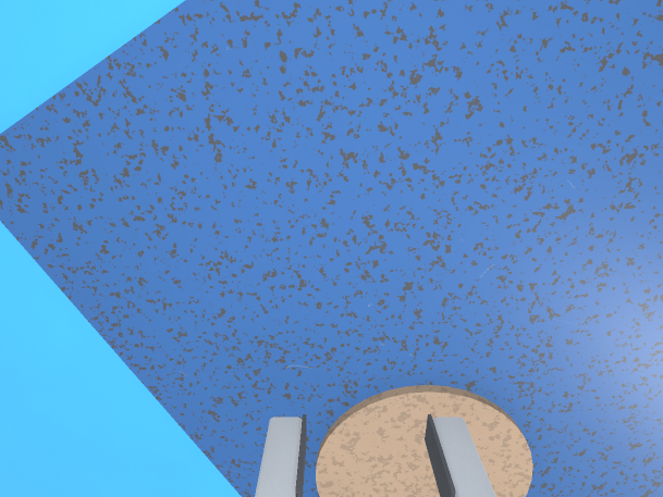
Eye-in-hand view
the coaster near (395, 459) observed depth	6.1 in.
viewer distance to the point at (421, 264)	5.2 in.
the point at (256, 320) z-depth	5.5 in.
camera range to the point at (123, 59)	4.4 in.
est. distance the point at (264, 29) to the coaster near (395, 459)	6.5 in.
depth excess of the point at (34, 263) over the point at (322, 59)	1.1 in.
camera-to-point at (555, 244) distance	5.0 in.
